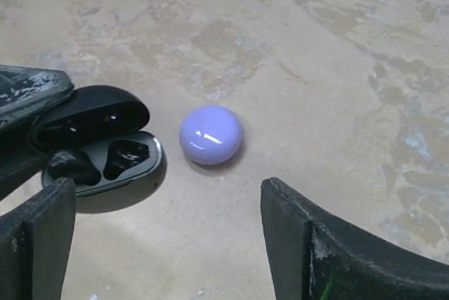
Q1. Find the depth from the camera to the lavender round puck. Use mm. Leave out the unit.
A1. 337

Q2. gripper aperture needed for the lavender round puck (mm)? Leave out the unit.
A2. 49

